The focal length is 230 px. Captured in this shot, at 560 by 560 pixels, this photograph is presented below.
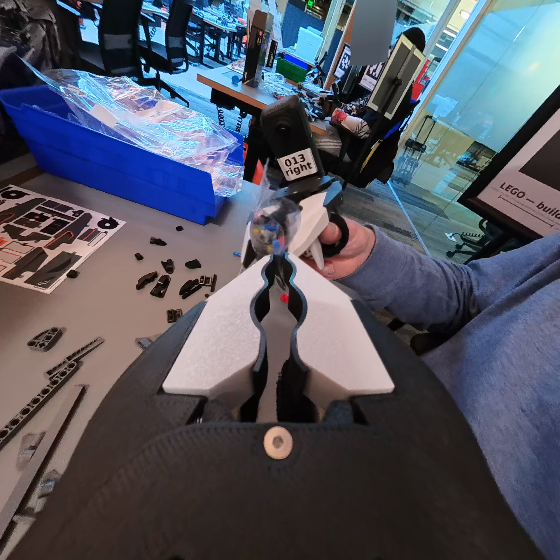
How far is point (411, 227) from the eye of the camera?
9.206 feet

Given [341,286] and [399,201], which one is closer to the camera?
[341,286]

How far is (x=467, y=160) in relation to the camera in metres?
3.25

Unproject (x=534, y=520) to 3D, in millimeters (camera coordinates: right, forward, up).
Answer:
(194, 178, -183)

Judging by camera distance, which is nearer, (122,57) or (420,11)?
(122,57)

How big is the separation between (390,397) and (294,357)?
2.8 centimetres

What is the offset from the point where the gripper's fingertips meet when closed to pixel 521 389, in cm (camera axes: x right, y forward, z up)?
(22.4, 6.7, -11.7)

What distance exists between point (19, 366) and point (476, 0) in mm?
5808

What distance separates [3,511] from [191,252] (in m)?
0.29

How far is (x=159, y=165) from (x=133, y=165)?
4.3cm

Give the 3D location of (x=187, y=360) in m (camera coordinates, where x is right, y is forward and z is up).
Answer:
(-0.028, 0.071, -0.024)

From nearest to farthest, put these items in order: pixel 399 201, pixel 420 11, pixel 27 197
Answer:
pixel 27 197, pixel 399 201, pixel 420 11

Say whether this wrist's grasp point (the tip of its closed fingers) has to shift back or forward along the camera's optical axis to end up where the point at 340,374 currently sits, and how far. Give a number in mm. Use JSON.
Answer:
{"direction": "back", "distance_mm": 85}

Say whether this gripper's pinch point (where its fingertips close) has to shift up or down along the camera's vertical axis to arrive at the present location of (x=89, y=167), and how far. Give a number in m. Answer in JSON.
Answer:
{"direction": "up", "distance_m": 0.156}

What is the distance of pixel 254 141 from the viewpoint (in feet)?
4.98

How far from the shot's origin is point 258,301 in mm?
98

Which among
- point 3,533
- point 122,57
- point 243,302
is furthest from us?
point 122,57

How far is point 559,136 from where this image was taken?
404mm

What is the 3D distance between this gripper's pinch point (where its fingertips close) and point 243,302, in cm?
6.4

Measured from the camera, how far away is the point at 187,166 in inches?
13.13

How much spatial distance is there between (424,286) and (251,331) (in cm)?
33.1

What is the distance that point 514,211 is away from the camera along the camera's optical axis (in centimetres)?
46.6

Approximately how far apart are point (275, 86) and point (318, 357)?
80.88 inches

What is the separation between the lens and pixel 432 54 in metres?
3.71

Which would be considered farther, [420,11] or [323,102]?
[420,11]

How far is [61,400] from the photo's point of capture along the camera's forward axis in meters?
0.20

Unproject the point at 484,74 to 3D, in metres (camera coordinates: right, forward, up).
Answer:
(2.352, 2.709, 2.372)
